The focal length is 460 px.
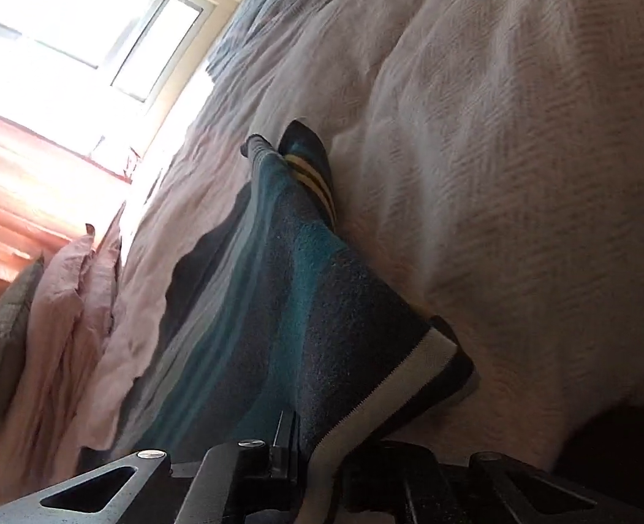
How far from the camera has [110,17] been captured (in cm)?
220.4

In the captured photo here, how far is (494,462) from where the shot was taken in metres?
0.081

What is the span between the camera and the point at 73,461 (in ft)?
2.350

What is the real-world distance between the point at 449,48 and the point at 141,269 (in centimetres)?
64.9

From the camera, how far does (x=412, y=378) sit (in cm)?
9.4

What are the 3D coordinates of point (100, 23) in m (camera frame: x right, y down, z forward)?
(-1.260, -1.422, 2.189)

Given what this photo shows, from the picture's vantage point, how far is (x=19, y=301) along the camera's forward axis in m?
0.957

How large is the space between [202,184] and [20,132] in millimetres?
1516

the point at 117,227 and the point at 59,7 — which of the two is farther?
the point at 59,7

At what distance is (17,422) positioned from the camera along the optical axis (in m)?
0.933

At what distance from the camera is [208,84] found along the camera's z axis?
1070 mm

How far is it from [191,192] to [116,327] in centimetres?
34.7

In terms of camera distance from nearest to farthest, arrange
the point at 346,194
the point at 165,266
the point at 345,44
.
1. the point at 346,194
2. the point at 345,44
3. the point at 165,266

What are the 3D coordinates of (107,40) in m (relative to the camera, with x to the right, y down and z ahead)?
(-1.223, -1.315, 2.243)

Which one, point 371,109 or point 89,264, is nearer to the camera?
point 371,109

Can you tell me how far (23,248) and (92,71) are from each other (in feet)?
3.768

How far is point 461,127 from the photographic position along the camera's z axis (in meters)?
0.182
